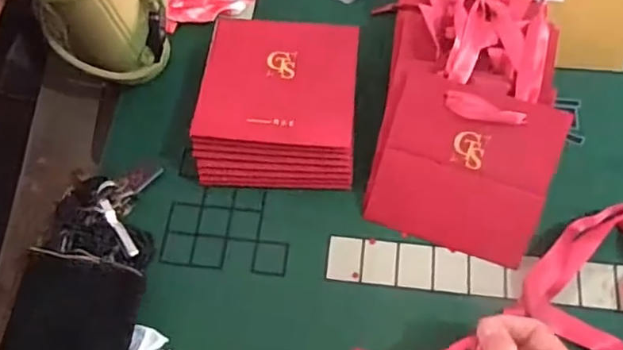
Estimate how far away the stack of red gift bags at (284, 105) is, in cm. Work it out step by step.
Edges: (274, 21), (274, 188)
Real size ≈ 15.9 cm
Size in pixels = 188 - 21 = 167 px
Focal length ≈ 570 px
Distance = focal length · real size / size in pixels = 570 · 15.9 / 167 = 54.3 cm
